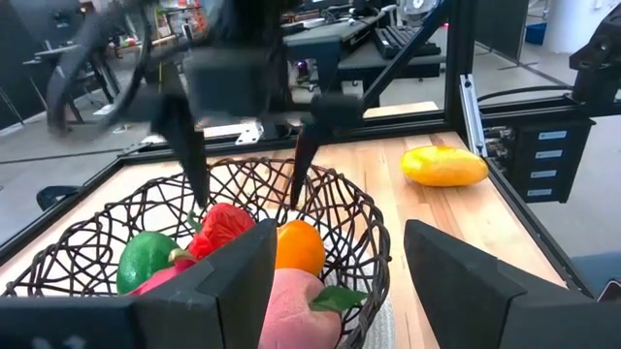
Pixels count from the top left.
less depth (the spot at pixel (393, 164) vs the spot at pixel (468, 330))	the spot at pixel (468, 330)
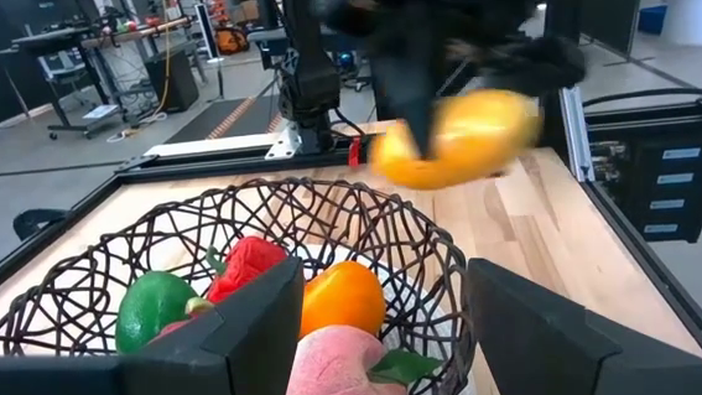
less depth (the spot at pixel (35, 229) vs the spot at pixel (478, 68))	the spot at pixel (478, 68)
